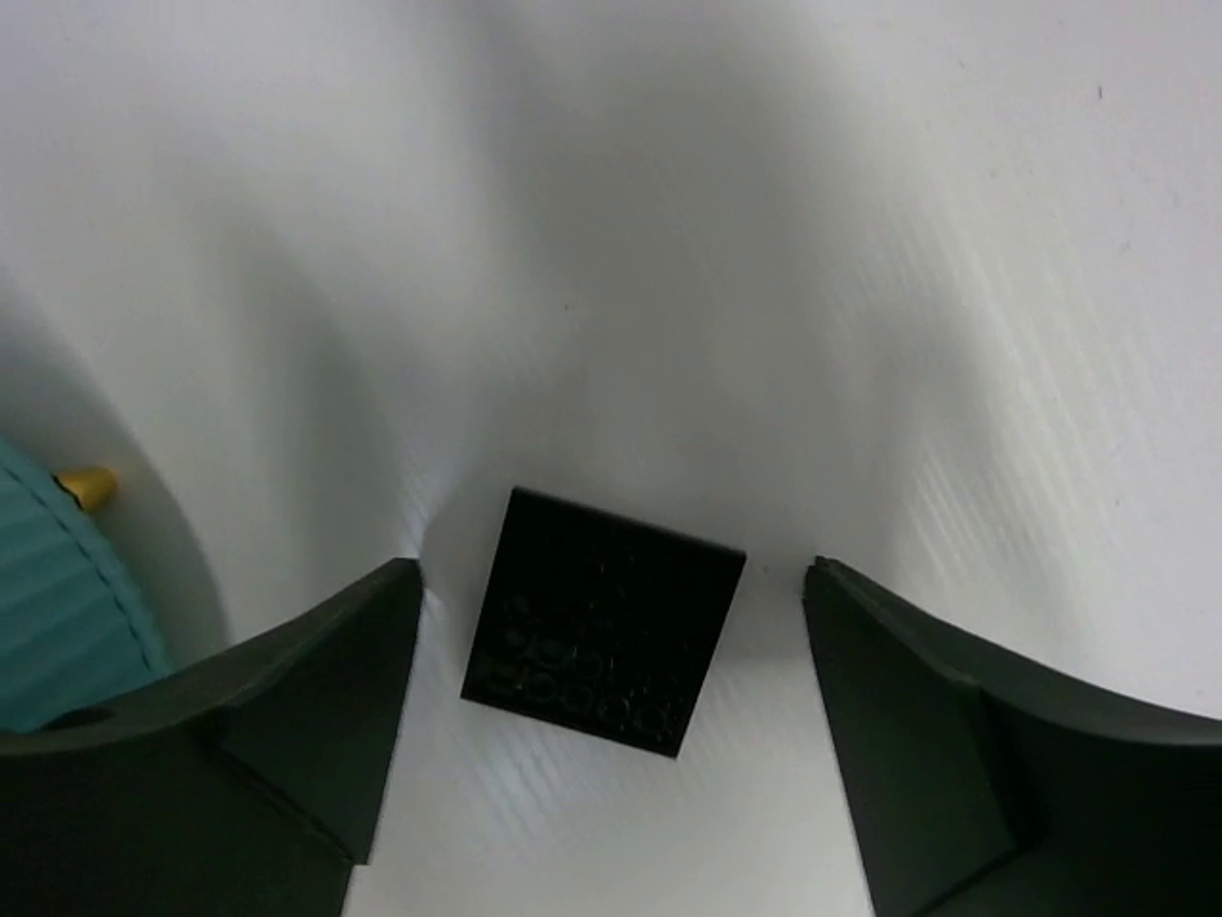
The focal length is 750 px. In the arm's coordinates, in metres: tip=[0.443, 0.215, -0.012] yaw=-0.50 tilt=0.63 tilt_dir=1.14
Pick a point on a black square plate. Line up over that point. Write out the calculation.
Black square plate: pixel (604, 606)
Where the gripper would land: (611, 573)
Offset right in the picture ≈ -0.002 m
Offset up in the picture ≈ -0.008 m
Picture right, in the arm's axes = (cos(yaw), sin(yaw)) = (cos(-0.50), sin(-0.50)) = (0.878, -0.479)
Picture up, in the arm's axes = (-sin(yaw), cos(yaw)) = (0.479, 0.878)
Move = offset right × picture right + offset up × picture up = -0.002 × (0.878, -0.479) + (-0.008) × (0.479, 0.878) = (-0.006, -0.006) m
Goal = tip + move = (0.443, 0.215) + (-0.006, -0.006) = (0.437, 0.209) m
Distance to move = √((-0.006)² + (-0.006)²) = 0.008 m
Lined up before the move (within 0.02 m)? 0.008 < 0.02, so yes
